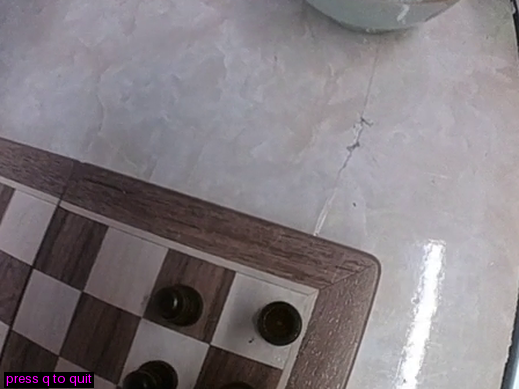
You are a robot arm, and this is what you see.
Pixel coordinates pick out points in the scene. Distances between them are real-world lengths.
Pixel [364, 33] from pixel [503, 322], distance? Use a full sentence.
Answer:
Between pixel [364, 33] and pixel [503, 322], the distance is 175 mm.
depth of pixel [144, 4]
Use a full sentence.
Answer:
From the viewpoint of this photo, pixel [144, 4] is 246 mm away.
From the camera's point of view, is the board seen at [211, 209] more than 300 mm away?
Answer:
Nope.
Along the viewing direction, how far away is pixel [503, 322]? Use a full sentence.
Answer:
The camera is separated from pixel [503, 322] by 167 mm.
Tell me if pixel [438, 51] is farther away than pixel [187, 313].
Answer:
Yep.
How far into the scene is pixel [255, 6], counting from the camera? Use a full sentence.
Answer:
The estimated depth of pixel [255, 6] from the camera is 238 mm.
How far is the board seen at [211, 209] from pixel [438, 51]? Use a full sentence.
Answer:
The actual distance between the board seen at [211, 209] and pixel [438, 51] is close to 165 mm.
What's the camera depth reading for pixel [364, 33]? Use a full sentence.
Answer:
Pixel [364, 33] appears at a camera distance of 226 mm.
